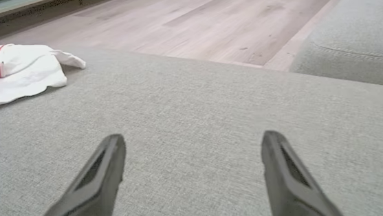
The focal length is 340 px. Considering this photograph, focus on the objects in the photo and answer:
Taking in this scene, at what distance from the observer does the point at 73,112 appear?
34.7 cm

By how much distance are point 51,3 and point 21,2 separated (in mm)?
641

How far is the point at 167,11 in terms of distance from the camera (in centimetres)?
214.9

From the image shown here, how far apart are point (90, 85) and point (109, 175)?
335mm

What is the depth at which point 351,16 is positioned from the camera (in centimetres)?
63.3

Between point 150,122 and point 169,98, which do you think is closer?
point 150,122

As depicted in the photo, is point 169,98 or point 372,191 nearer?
point 372,191

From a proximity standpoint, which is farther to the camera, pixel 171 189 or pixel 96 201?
pixel 171 189

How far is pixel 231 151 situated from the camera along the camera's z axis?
26.3 centimetres

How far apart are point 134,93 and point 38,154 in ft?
0.396

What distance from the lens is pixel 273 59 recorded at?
1.369 m

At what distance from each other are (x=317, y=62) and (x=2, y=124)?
18.95 inches

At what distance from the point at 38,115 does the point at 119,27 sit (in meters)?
1.685

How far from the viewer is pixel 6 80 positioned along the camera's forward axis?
0.392 meters

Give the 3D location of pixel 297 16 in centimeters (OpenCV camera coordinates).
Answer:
(56.0, -48.1, 180.9)

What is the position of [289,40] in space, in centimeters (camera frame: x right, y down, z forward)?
(43.8, -30.1, 152.4)

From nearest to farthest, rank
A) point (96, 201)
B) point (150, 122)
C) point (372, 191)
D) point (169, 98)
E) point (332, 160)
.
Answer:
1. point (96, 201)
2. point (372, 191)
3. point (332, 160)
4. point (150, 122)
5. point (169, 98)

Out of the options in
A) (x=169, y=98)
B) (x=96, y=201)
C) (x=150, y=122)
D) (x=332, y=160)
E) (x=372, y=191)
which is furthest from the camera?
(x=169, y=98)

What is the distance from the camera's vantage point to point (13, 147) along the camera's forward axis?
304mm

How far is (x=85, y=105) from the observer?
35.8 cm

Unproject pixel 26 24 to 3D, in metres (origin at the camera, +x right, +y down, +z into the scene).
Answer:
(-1.059, -0.534, 2.166)

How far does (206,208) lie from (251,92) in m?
0.169

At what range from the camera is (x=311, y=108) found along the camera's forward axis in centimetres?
31.5
